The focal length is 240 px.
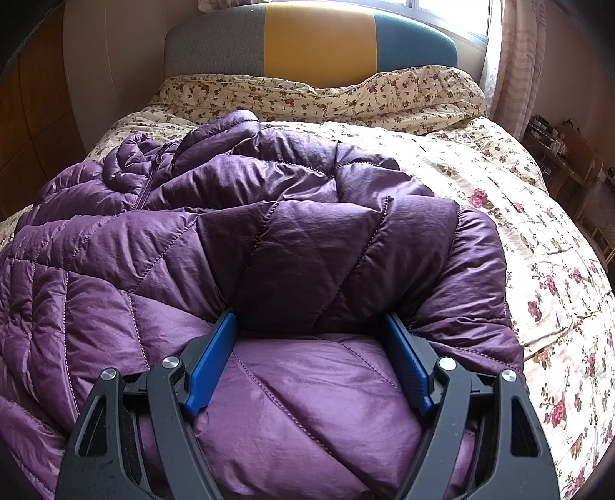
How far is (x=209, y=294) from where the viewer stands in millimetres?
116

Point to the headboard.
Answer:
(311, 42)

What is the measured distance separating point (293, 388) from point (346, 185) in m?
0.119

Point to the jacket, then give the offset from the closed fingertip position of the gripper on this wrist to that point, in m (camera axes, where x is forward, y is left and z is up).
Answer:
(268, 230), offset (-0.025, 0.018, 0.049)

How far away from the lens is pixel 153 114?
0.501 meters

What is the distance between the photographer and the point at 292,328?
0.348 feet

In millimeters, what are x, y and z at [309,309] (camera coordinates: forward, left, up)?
(102, -1, -22)

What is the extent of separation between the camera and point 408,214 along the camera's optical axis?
105mm

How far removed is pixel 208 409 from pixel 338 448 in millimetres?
44

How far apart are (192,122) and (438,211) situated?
0.777 metres

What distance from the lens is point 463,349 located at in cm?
8.0

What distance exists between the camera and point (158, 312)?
0.327ft

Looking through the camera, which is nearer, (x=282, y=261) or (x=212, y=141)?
(x=282, y=261)

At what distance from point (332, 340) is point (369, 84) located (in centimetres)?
77.3

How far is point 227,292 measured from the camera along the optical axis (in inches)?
4.65

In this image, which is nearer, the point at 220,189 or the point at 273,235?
the point at 273,235

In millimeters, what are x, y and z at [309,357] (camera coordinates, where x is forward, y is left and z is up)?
(93, -1, -41)

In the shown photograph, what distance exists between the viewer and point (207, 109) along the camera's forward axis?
61.7 centimetres

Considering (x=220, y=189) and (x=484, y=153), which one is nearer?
(x=220, y=189)
